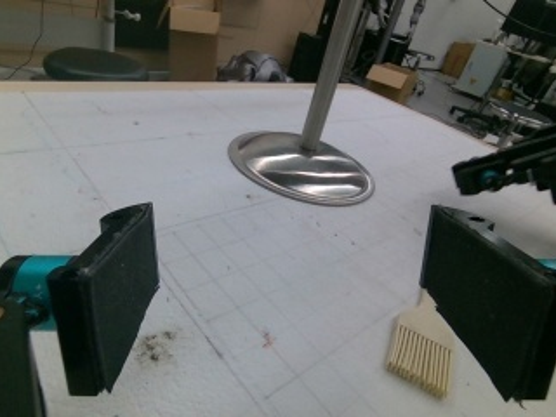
The depth at pixel column 388, row 383 is nineteen centimetres.
Of pixel column 509, row 120 and pixel column 353, row 339, the one with the larger depth is pixel column 509, row 120.
Measured from the camera, the closer of pixel column 440, row 89 and the bristles seen at column 417, row 357 is the bristles seen at column 417, row 357.
The distance from the camera to pixel column 459, row 46 is four hundred thirty-nine centimetres.
From the lens, pixel column 21, row 226 is about twenty-one centimetres away.
